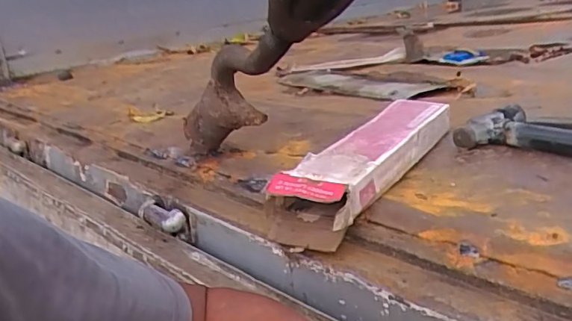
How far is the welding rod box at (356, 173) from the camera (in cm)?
57.0
